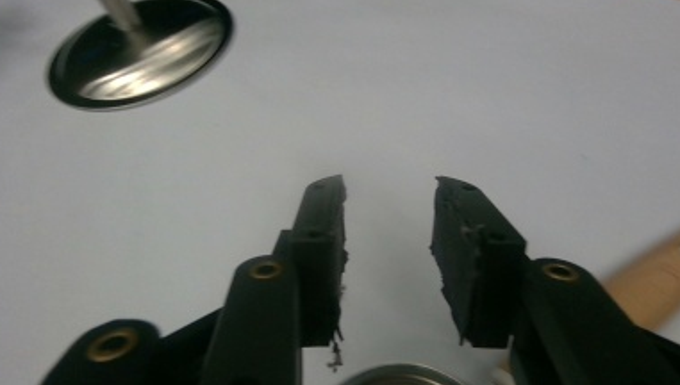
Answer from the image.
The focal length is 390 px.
The distance from the camera to pixel (4, 66) comes out to 32.0 cm.
The distance from the camera to pixel (520, 163) comes out to 20.4 cm.
The distance from the camera to pixel (232, 307) comes out to 6.3 cm.
The distance from the camera to pixel (202, 81) comes out to 27.6 cm.
The distance from the camera to pixel (50, 29) comes out to 34.6 cm.
The distance from the camera to pixel (557, 27) comes out to 26.1 cm.
The camera sees pixel (663, 63) at a depth of 23.0 cm.
Straight-line distance, pixel (50, 29) to pixel (202, 81): 18.4 cm.
